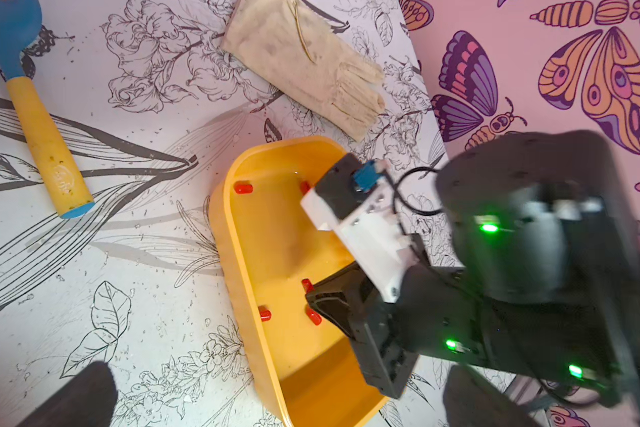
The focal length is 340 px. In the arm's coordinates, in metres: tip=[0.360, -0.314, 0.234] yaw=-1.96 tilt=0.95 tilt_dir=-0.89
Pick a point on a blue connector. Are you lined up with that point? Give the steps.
Blue connector: at (369, 172)
Going straight down, the gripper lands at: (125, 336)
Gap right in the picture: about 0.105 m
Gap up in the picture: about 0.099 m
Picture right, in the arm's axes = (cos(yaw), sin(yaw)) = (cos(-1.96), sin(-1.96)) = (-0.379, -0.925)
Picture up, in the arm's axes = (-sin(yaw), cos(yaw)) = (0.925, -0.379)
Move = gap right * picture right + gap up * picture up = 0.105 * (-0.379, -0.925) + 0.099 * (0.925, -0.379) = (0.052, -0.135) m
Goal = tip + move = (0.360, -0.314) + (0.052, -0.135) = (0.412, -0.449) m
Length of the move = sqrt(0.052^2 + (-0.135)^2) = 0.145 m
Lined up (within 0.02 m)? 0.145 >= 0.02, so no
